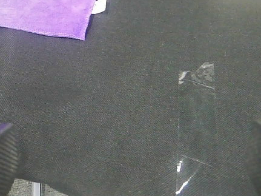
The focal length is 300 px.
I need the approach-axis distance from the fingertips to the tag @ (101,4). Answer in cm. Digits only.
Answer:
37.5
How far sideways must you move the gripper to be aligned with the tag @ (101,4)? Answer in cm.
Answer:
left 3.8
